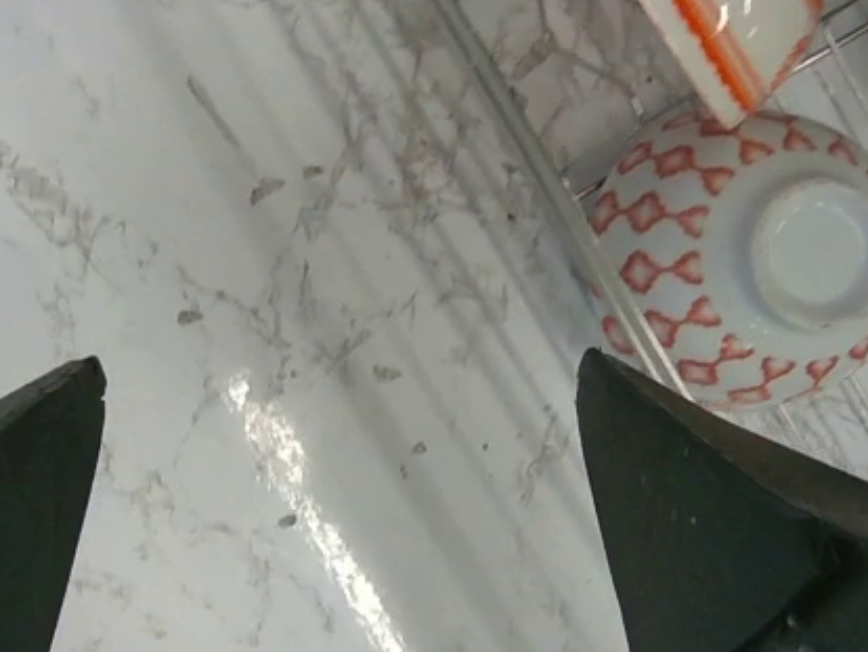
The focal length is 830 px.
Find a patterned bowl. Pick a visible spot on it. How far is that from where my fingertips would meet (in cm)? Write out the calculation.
Where the fingertips would meet: pixel (338, 372), depth: about 14.9 cm
Patterned bowl: pixel (757, 235), depth: about 26.0 cm
Ahead = object depth - fingertip depth = 26.0 - 14.9 = 11.1 cm
Right of the fingertips: about 13.2 cm
Down from the fingertips: about -2.9 cm
Distance = sqrt(ahead^2 + right^2 + down^2) = sqrt(11.1^2 + 13.2^2 + (-2.9)^2) = 17.5 cm
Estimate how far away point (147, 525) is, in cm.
34.2
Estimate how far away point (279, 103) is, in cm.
34.7
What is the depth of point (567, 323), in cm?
34.5
